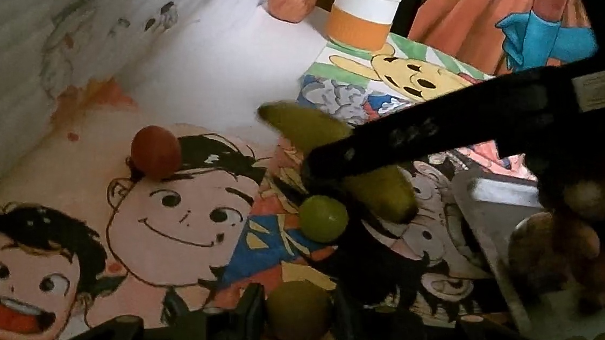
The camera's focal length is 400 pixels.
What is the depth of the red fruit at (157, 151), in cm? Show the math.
Physical span ≈ 2.8 cm
Endpoints: (140, 171), (173, 133)
Span in pixels = √((173 − 140)² + (171 − 133)²) = 50 px
Depth = focal length × physical span / span in pixels = 400 × 2.8 / 50 = 22.4 cm
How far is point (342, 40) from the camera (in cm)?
47.5
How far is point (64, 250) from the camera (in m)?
0.166
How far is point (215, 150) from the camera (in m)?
0.255
